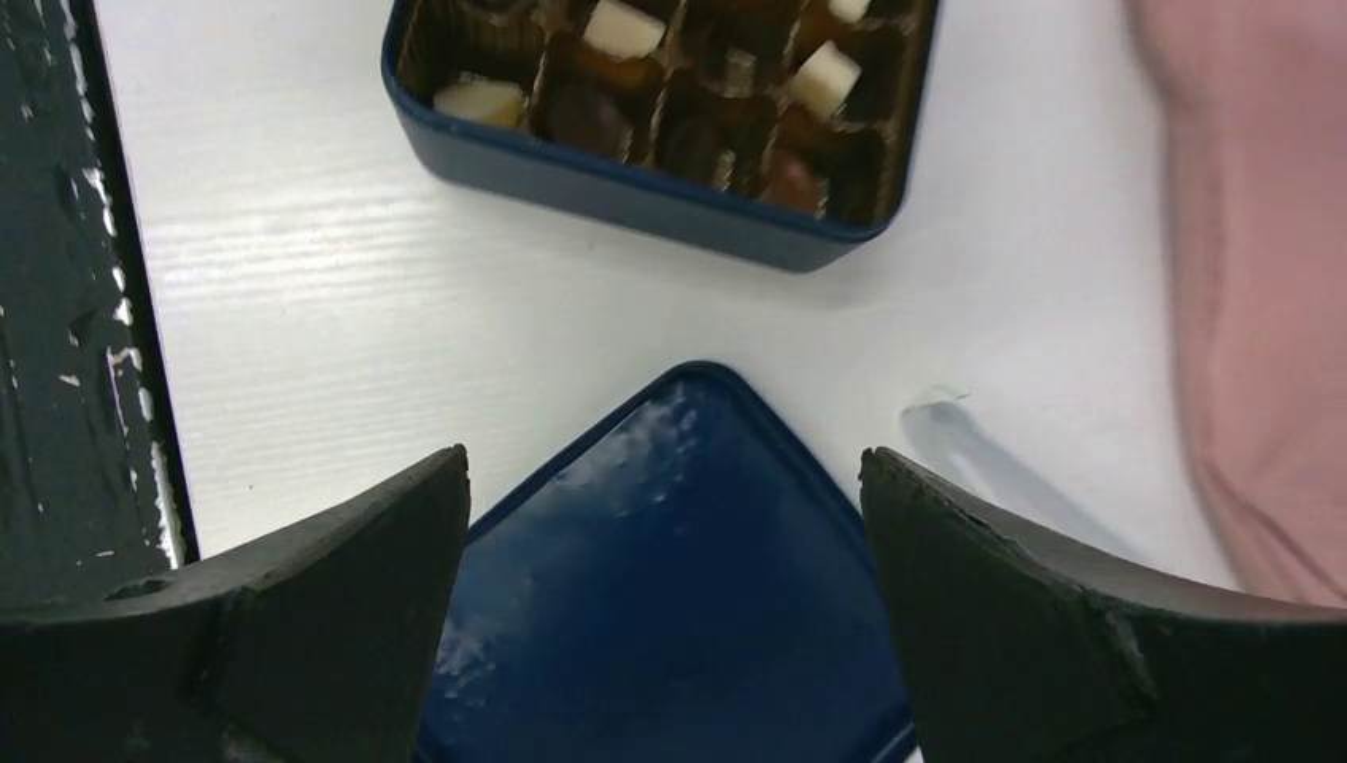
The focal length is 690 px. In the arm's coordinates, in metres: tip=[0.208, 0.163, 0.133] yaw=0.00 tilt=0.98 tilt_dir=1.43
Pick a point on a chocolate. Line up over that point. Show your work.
Chocolate: at (586, 123)
Where the gripper would land: (602, 449)
Error right in the picture ≈ -0.009 m
Error up in the picture ≈ 0.123 m
Picture right, in the arm's axes = (cos(yaw), sin(yaw)) = (cos(0.00), sin(0.00)) = (1.000, 0.000)
Picture up, in the arm's axes = (-sin(yaw), cos(yaw)) = (0.000, 1.000)
Move = error right · picture right + error up · picture up = -0.009 · (1.000, 0.000) + 0.123 · (0.000, 1.000) = (-0.009, 0.123) m
Target = tip + move = (0.208, 0.163) + (-0.009, 0.123) = (0.199, 0.286) m
Distance to move = √((-0.009)² + 0.123²) = 0.123 m
Lined up before the move (within 0.02 m)? 0.123 ≥ 0.02, so no
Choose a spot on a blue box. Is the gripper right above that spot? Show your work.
Blue box: at (517, 166)
Where the gripper would land: (602, 449)
Error right in the picture ≈ -0.034 m
Error up in the picture ≈ 0.098 m
Picture right, in the arm's axes = (cos(yaw), sin(yaw)) = (cos(0.00), sin(0.00)) = (1.000, 0.000)
Picture up, in the arm's axes = (-sin(yaw), cos(yaw)) = (0.000, 1.000)
Move = error right · picture right + error up · picture up = -0.034 · (1.000, 0.000) + 0.098 · (0.000, 1.000) = (-0.034, 0.098) m
Target = tip + move = (0.208, 0.163) + (-0.034, 0.098) = (0.174, 0.261) m
Distance to move = √((-0.034)² + 0.098²) = 0.104 m
Lined up (within 0.02 m)? 0.104 ≥ 0.02, so no
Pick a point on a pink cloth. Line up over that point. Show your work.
Pink cloth: at (1246, 54)
Where the gripper would land: (602, 449)
Error right in the picture ≈ 0.307 m
Error up in the picture ≈ 0.188 m
Picture right, in the arm's axes = (cos(yaw), sin(yaw)) = (cos(0.00), sin(0.00)) = (1.000, 0.000)
Picture up, in the arm's axes = (-sin(yaw), cos(yaw)) = (0.000, 1.000)
Move = error right · picture right + error up · picture up = 0.307 · (1.000, 0.000) + 0.188 · (0.000, 1.000) = (0.307, 0.188) m
Target = tip + move = (0.208, 0.163) + (0.307, 0.188) = (0.515, 0.351) m
Distance to move = √(0.307² + 0.188²) = 0.360 m
Lined up before the move (within 0.02 m)? 0.360 ≥ 0.02, so no
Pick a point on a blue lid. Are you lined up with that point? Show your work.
Blue lid: at (666, 627)
Where the gripper would land: (602, 449)
Error right in the picture ≈ 0.025 m
Error up in the picture ≈ -0.071 m
Picture right, in the arm's axes = (cos(yaw), sin(yaw)) = (cos(0.00), sin(0.00)) = (1.000, 0.000)
Picture up, in the arm's axes = (-sin(yaw), cos(yaw)) = (0.000, 1.000)
Move = error right · picture right + error up · picture up = 0.025 · (1.000, 0.000) + (-0.071) · (0.000, 1.000) = (0.025, -0.071) m
Target = tip + move = (0.208, 0.163) + (0.025, -0.071) = (0.233, 0.092) m
Distance to move = √(0.025² + (-0.071)²) = 0.075 m
Lined up (within 0.02 m)? 0.075 ≥ 0.02, so no
